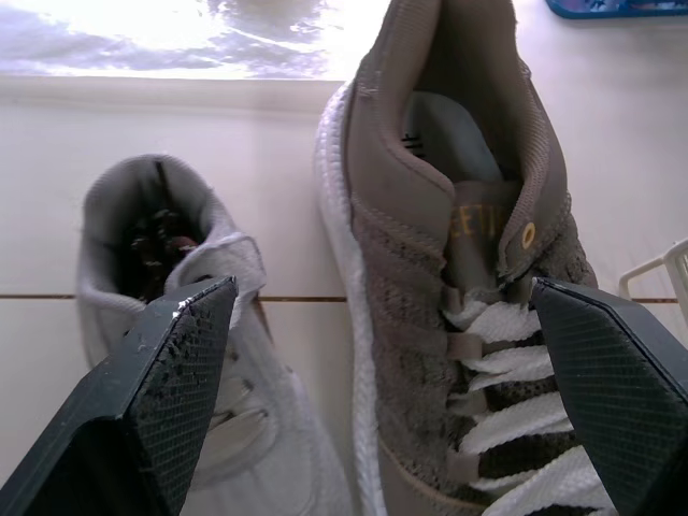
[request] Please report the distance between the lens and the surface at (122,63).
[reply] Approximately 9.0 in.
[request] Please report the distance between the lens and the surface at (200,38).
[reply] Approximately 9.5 in.
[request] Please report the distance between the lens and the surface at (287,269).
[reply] Approximately 7.7 in.
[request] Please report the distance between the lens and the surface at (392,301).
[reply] Approximately 5.5 in.
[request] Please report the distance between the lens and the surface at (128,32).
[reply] Approximately 9.3 in.
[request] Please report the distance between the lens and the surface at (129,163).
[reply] Approximately 5.8 in.
